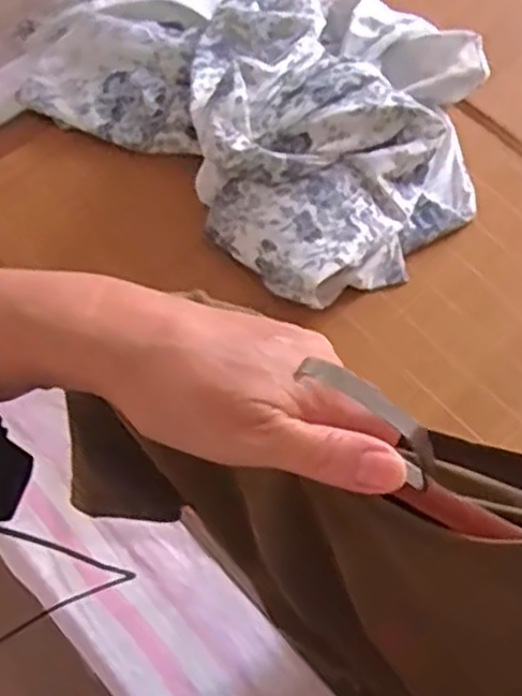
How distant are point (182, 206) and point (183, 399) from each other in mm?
913

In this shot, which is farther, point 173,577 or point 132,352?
point 173,577

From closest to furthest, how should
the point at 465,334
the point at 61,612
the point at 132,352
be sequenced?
the point at 132,352, the point at 61,612, the point at 465,334

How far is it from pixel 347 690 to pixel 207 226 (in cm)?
63.6

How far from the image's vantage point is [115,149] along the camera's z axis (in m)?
1.216

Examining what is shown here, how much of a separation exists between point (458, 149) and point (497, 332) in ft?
0.933

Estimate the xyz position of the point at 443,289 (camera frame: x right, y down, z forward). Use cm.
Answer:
(25.4, -8.2, 110.4)

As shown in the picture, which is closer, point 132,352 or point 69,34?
point 132,352

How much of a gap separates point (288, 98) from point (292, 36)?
0.545 feet

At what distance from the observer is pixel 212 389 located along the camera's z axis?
0.293 m

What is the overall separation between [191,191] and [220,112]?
13.0 centimetres

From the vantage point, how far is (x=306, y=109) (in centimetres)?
109.3

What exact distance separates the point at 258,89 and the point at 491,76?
1.204 feet

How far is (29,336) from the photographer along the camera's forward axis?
295 millimetres

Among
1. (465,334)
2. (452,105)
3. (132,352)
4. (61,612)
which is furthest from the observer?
(452,105)

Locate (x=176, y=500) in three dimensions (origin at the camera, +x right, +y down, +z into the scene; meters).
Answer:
(-0.050, 0.091, 0.481)

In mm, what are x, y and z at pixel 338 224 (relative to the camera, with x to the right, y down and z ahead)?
(102, -161, 1054)

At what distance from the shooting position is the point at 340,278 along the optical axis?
1057 millimetres

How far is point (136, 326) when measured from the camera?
299mm

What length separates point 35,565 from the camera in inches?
39.22

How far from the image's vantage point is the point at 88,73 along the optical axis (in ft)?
4.075

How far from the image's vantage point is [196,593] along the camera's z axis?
0.945 m
